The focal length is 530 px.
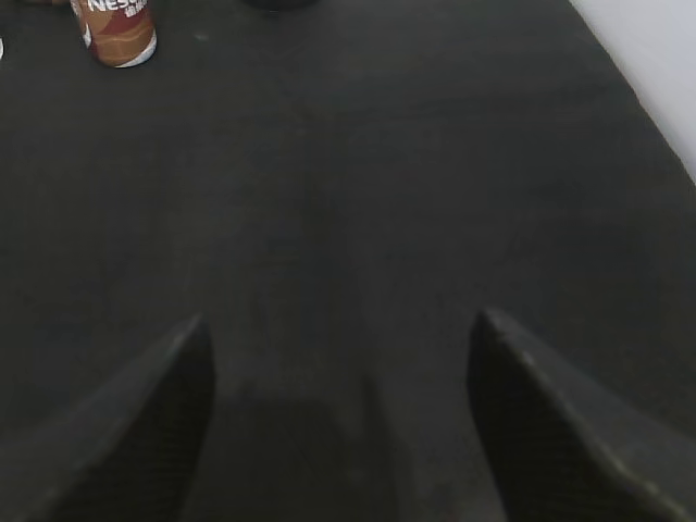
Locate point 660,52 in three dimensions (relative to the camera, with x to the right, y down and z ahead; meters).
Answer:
(0.252, -0.153, 0.437)

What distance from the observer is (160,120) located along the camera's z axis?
0.380m

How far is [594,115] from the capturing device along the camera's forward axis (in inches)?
15.80

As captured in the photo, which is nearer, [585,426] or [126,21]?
[585,426]

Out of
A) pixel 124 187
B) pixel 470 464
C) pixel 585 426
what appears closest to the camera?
pixel 585 426

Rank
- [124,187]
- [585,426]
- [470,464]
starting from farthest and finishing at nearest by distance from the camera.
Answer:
[124,187] → [470,464] → [585,426]

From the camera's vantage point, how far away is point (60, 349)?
27.5 centimetres

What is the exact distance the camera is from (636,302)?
306mm

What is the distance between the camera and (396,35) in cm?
45.4

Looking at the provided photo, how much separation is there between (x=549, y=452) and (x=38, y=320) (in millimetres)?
283

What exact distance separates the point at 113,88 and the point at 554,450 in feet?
1.333

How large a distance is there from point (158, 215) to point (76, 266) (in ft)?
0.176

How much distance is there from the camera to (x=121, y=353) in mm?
276

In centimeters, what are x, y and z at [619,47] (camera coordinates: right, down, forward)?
(23.2, -16.7, 46.4)

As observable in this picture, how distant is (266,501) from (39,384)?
0.415 ft

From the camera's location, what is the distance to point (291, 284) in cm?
30.5

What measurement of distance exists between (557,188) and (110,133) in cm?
30.6

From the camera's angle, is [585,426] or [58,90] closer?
[585,426]

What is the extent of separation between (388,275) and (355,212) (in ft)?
0.166

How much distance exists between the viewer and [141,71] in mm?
411

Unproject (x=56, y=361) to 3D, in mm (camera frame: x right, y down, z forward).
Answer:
(-148, 61, 271)

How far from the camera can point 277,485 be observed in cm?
24.3
